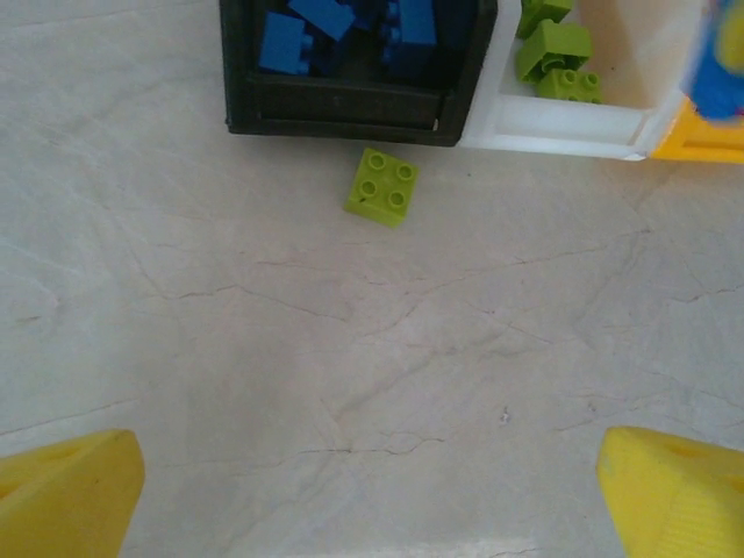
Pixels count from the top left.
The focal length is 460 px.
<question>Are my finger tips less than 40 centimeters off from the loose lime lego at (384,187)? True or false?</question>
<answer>True.</answer>
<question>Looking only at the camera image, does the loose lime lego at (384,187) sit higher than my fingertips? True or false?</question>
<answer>True.</answer>
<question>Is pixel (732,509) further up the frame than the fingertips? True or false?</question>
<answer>False.</answer>
